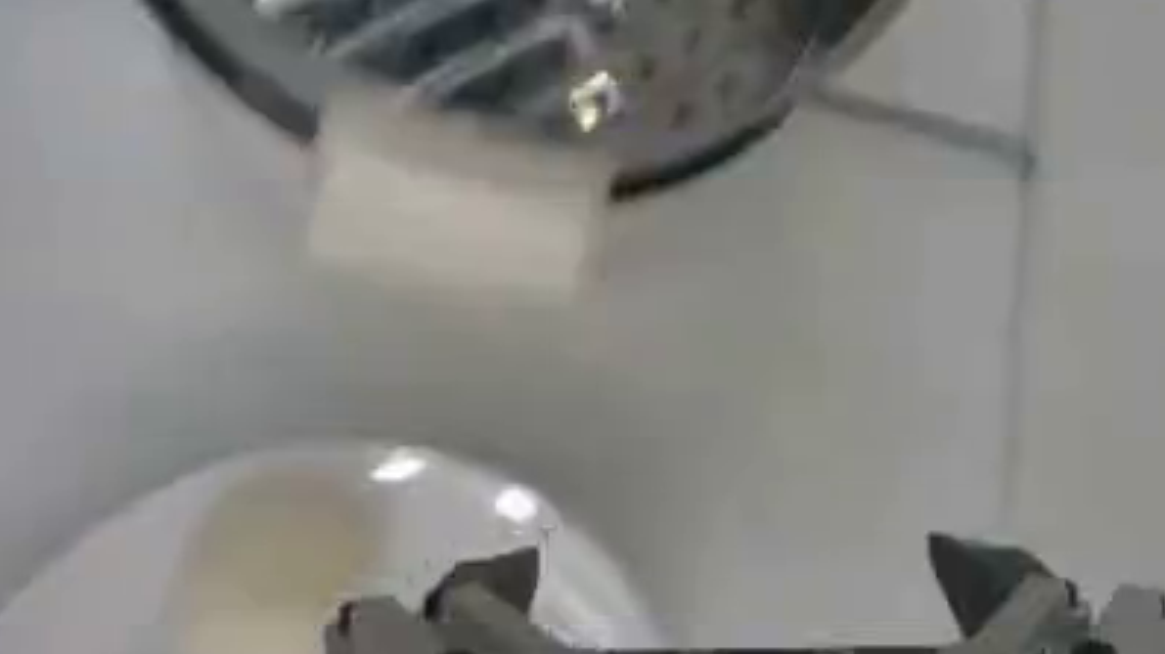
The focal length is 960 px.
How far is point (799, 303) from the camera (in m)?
0.534
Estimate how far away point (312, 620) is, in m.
0.421
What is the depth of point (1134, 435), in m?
0.598
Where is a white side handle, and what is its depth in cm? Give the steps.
Position in the image: (459, 224)
Opposite edges: (314, 163), (596, 243)
Apparent span = sqrt((596 - 314)**2 + (243 - 163)**2) = 293 px
Real span ~ 8.3 cm
Distance = focal length * real span / apparent span = 960 * 8.3 / 293 = 27.2 cm
